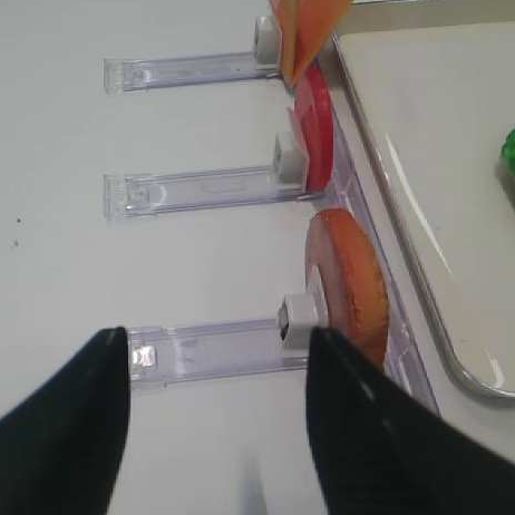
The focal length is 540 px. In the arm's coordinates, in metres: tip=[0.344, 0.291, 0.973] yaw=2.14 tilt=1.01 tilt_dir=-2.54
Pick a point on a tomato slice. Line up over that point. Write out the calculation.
Tomato slice: pixel (312, 143)
Where the gripper would land: (238, 510)
Gap right in the picture ≈ 0.057 m
Gap up in the picture ≈ 0.204 m
Picture right, in the arm's axes = (cos(yaw), sin(yaw)) = (cos(2.14), sin(2.14)) = (-0.539, 0.842)
Picture up, in the arm's axes = (-sin(yaw), cos(yaw)) = (-0.842, -0.539)
Move = gap right × picture right + gap up × picture up = 0.057 × (-0.539, 0.842) + 0.204 × (-0.842, -0.539) = (-0.202, -0.062) m
Goal = tip + move = (0.344, 0.291) + (-0.202, -0.062) = (0.142, 0.229) m
Length of the move = √((-0.202)² + (-0.062)²) = 0.211 m
Lined up before moving (within 0.02 m)? 0.211 ≥ 0.02, so no
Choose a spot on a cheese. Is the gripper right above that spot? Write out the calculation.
Cheese: pixel (308, 13)
Where the gripper would land: (238, 510)
Gap right in the picture ≈ 0.068 m
Gap up in the picture ≈ 0.328 m
Picture right, in the arm's axes = (cos(yaw), sin(yaw)) = (cos(2.14), sin(2.14)) = (-0.539, 0.842)
Picture up, in the arm's axes = (-sin(yaw), cos(yaw)) = (-0.842, -0.539)
Move = gap right × picture right + gap up × picture up = 0.068 × (-0.539, 0.842) + 0.328 × (-0.842, -0.539) = (-0.313, -0.120) m
Goal = tip + move = (0.344, 0.291) + (-0.313, -0.120) = (0.031, 0.171) m
Length of the move = √((-0.313)² + (-0.120)²) = 0.335 m
Lined up (within 0.02 m)? 0.335 ≥ 0.02, so no
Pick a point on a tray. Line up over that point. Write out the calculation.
Tray: pixel (481, 281)
Where the gripper would land: (238, 510)
Gap right in the picture ≈ 0.161 m
Gap up in the picture ≈ 0.130 m
Picture right, in the arm's axes = (cos(yaw), sin(yaw)) = (cos(2.14), sin(2.14)) = (-0.539, 0.842)
Picture up, in the arm's axes = (-sin(yaw), cos(yaw)) = (-0.842, -0.539)
Move = gap right × picture right + gap up × picture up = 0.161 × (-0.539, 0.842) + 0.130 × (-0.842, -0.539) = (-0.196, 0.065) m
Goal = tip + move = (0.344, 0.291) + (-0.196, 0.065) = (0.148, 0.356) m
Length of the move = √((-0.196)² + 0.065²) = 0.206 m
Lined up before moving (within 0.02 m)? 0.206 ≥ 0.02, so no
